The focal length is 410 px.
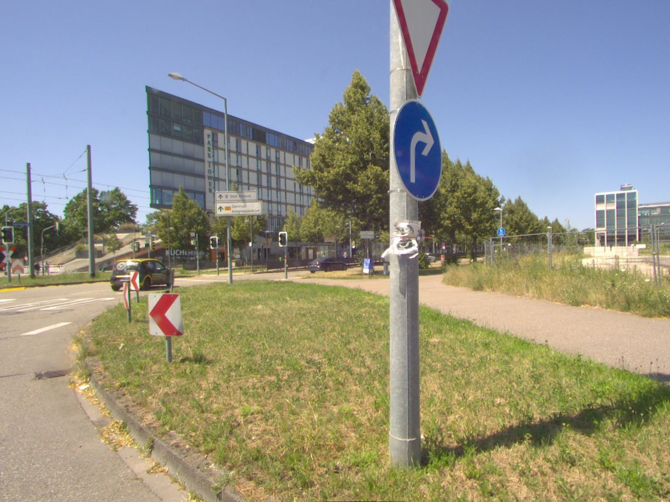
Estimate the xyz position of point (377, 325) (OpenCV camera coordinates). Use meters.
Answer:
(0.78, 1.29, 7.38)

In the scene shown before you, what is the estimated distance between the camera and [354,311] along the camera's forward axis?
961 centimetres

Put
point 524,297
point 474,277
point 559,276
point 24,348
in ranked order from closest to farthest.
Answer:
point 24,348 < point 559,276 < point 524,297 < point 474,277

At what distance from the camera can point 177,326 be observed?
5060 millimetres

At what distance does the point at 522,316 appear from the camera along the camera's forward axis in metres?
8.94

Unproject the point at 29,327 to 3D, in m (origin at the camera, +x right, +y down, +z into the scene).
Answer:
(-6.54, 1.58, 9.23)

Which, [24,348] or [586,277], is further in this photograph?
[586,277]

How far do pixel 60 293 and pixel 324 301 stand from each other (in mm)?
12292

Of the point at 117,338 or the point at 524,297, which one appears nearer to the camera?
the point at 117,338

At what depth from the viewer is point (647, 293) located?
27.7 feet

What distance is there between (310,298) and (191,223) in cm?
5062

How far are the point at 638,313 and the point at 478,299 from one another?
180 inches

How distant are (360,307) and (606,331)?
210 inches

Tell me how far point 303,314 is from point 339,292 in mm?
6204

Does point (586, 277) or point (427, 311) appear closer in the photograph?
point (427, 311)

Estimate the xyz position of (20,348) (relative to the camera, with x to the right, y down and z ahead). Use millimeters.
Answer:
(-5210, 1564, 7151)

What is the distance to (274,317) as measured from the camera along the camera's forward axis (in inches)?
367

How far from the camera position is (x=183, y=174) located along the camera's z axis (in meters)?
75.5

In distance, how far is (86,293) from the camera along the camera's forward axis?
1825 centimetres

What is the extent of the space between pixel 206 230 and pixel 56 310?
48.4m

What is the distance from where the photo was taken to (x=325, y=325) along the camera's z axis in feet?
25.7

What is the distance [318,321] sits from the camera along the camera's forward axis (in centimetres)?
834

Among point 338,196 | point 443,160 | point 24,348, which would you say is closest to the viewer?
point 443,160
